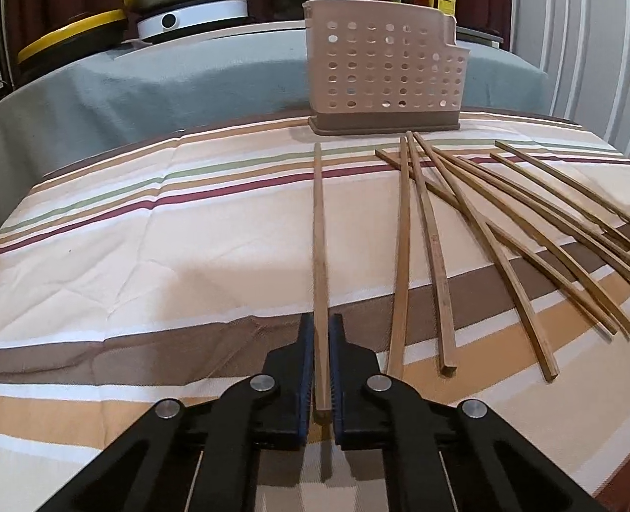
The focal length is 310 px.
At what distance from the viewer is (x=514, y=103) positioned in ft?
1.709

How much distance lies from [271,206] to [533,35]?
1203 mm

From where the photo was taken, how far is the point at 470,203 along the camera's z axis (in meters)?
0.195

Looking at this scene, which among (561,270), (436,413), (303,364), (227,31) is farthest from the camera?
(227,31)

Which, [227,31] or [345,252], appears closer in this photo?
[345,252]

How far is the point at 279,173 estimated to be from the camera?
24.8 centimetres

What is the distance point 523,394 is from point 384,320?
0.253 ft

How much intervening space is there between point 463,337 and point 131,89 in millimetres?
555

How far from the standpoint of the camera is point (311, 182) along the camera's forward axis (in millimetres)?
235

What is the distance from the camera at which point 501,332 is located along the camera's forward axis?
0.127 meters

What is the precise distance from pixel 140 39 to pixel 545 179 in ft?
2.541

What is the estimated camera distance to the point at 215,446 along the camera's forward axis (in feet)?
0.182

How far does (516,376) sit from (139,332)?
0.184m

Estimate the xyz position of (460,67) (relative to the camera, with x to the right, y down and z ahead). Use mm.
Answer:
(166, -216, 271)

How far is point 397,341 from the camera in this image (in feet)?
0.418

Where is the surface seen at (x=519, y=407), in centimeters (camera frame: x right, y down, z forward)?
(8.8, 6.7, 9.9)

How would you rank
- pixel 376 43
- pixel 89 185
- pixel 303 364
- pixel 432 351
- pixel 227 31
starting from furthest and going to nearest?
pixel 227 31, pixel 89 185, pixel 376 43, pixel 432 351, pixel 303 364

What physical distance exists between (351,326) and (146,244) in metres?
0.147

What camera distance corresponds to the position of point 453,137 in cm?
30.3

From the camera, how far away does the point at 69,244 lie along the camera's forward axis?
192mm

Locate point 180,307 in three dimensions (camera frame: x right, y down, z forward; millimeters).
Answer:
(-70, 27, 147)

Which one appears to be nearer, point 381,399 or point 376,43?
point 381,399

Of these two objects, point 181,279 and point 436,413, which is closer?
point 436,413
